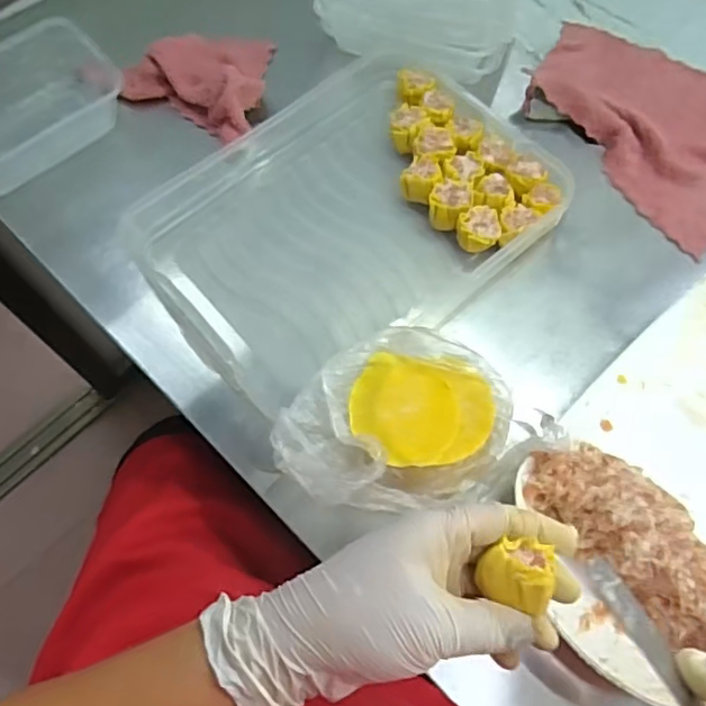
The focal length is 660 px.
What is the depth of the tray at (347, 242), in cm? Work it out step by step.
Endpoints: (188, 345), (516, 130)
Actual size ≈ 31.9 cm
Size in the image = sqrt((516 - 188)^2 + (345 - 130)^2) = 392 px
Depth = focal length * actual size / size in the image = 660 * 31.9 / 392 = 53.7 cm
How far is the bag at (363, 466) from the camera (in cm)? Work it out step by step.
Endpoints: (270, 436), (567, 436)
Actual size ≈ 20.3 cm
Size in the image = 567 - 270 = 297 px
Depth = focal length * actual size / size in the image = 660 * 20.3 / 297 = 45.1 cm
